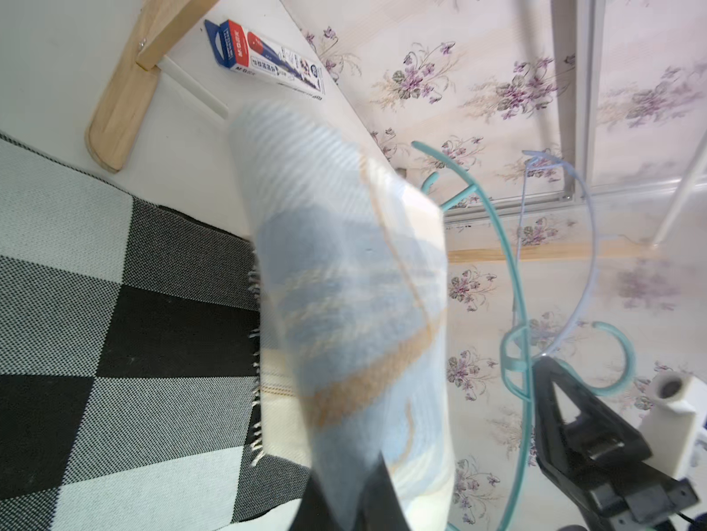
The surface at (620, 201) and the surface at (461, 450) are 67.4 centimetres apart.
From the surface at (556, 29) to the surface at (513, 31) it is 6.3 centimetres.
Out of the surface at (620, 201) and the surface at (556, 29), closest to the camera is the surface at (556, 29).
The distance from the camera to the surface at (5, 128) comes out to 21.1 centimetres.
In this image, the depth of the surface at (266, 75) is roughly 40.0 centimetres.
